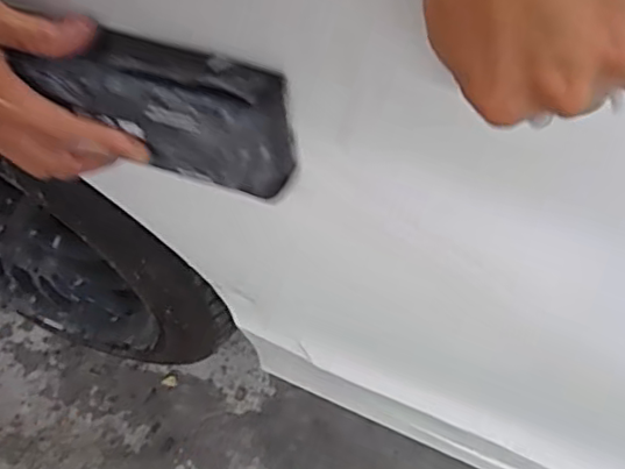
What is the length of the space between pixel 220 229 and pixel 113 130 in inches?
6.26

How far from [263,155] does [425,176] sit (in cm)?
8.9

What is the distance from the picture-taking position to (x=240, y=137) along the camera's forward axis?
1.190 feet

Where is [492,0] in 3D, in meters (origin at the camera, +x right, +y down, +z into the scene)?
(0.058, -0.075, 0.216)

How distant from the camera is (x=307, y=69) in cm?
35.8

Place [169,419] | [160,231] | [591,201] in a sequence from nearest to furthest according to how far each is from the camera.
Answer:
[591,201], [160,231], [169,419]

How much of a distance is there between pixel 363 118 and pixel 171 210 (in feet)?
0.745

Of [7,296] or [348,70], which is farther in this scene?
[7,296]

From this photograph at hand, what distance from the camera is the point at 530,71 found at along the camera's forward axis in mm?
221

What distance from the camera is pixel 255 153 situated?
0.372 metres

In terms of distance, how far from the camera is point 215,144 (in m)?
0.372

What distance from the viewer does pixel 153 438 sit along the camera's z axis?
1058mm

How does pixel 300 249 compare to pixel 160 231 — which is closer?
pixel 300 249

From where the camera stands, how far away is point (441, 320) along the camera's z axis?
51.0 centimetres

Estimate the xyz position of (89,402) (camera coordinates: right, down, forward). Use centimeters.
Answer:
(-33.3, 25.0, 108.9)

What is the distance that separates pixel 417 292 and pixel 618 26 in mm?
301

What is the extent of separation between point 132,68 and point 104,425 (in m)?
0.810

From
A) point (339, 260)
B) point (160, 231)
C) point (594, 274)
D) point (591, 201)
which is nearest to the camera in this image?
point (591, 201)

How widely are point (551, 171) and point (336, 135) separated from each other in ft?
0.384

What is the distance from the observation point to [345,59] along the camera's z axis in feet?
1.138

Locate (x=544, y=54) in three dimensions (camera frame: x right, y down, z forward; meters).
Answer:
(0.075, -0.058, 0.215)

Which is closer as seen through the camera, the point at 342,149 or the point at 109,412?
the point at 342,149

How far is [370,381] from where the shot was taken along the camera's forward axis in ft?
2.161
